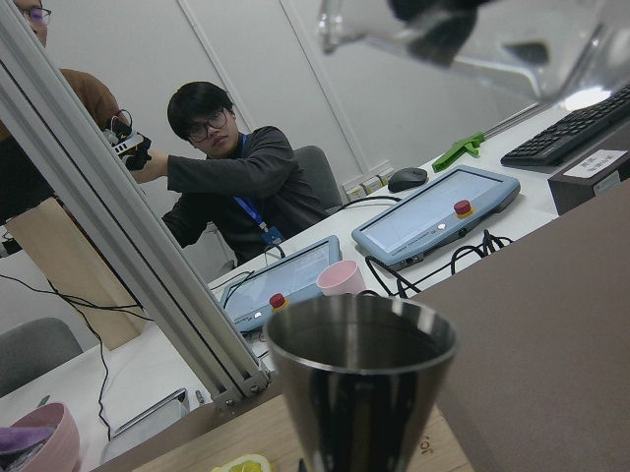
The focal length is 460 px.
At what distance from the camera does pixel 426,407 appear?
196 mm.
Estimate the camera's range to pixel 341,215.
1194 mm.
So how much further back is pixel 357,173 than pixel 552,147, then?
1577 mm.
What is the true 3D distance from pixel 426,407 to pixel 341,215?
1006 mm.
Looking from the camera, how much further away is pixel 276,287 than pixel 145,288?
466 mm.
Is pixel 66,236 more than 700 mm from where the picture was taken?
Yes.
